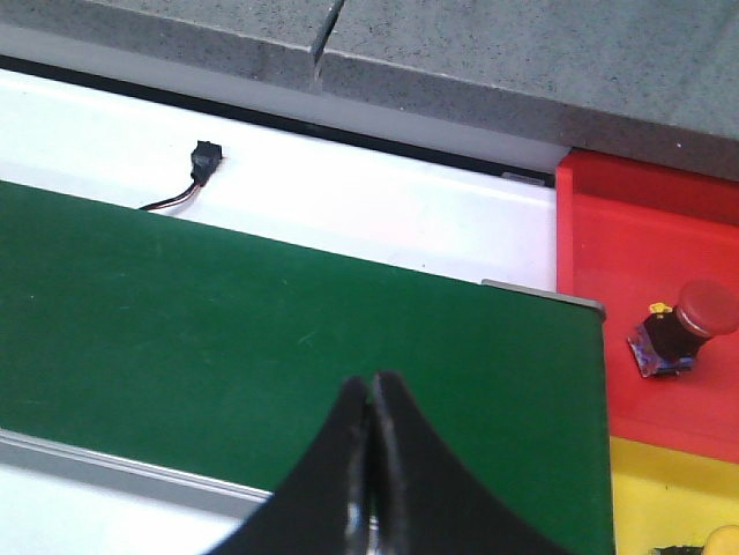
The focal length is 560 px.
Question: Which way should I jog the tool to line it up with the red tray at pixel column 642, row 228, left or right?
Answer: right

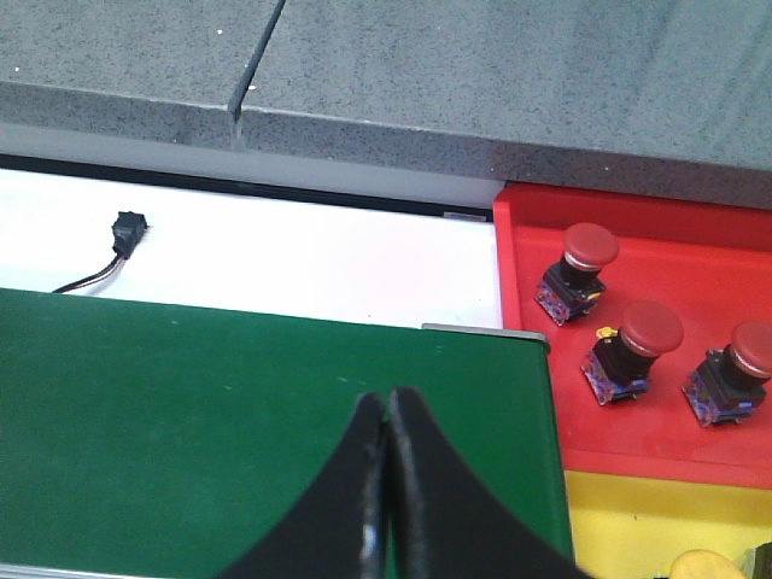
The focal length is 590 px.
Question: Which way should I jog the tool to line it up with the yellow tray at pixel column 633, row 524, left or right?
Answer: right

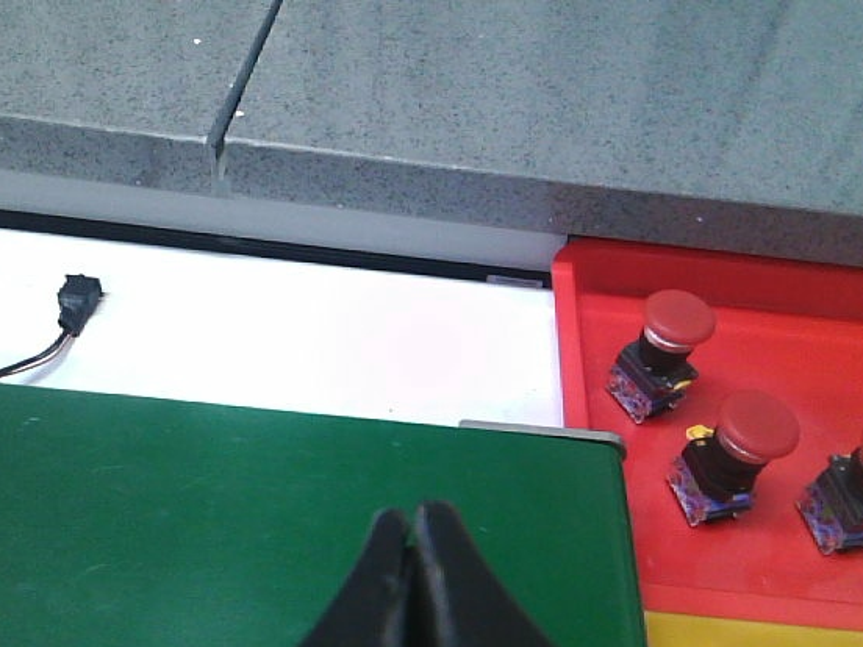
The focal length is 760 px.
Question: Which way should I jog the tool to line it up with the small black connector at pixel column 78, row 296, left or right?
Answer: left

